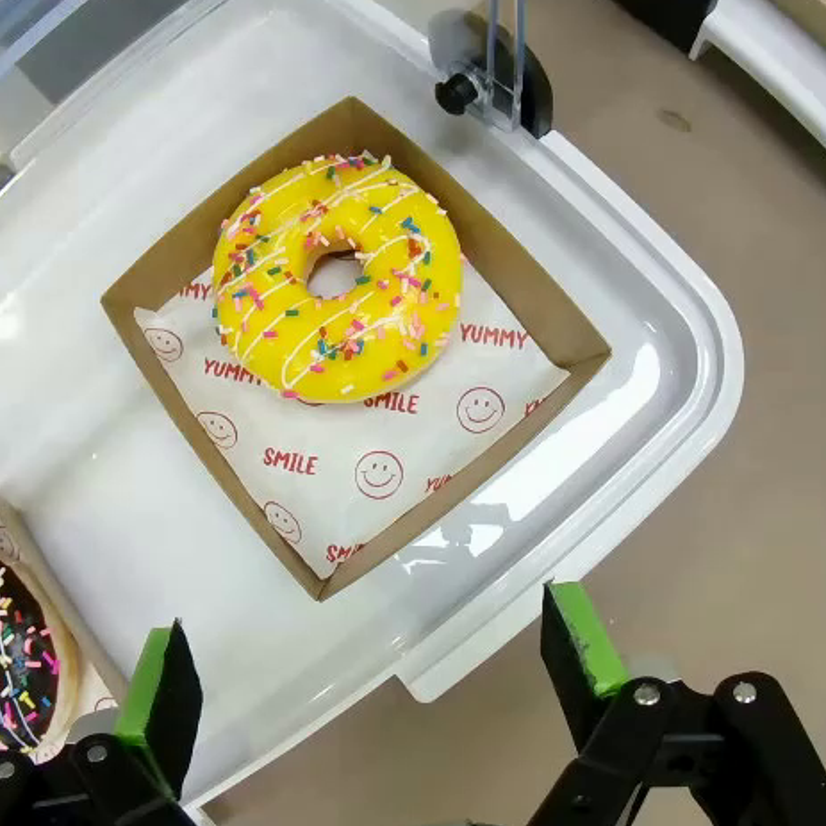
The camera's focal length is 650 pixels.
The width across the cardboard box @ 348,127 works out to 0.14 m.
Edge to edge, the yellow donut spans 0.09 m.
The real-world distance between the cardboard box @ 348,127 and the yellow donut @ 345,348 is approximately 0.10 m.
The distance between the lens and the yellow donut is 0.21 m.
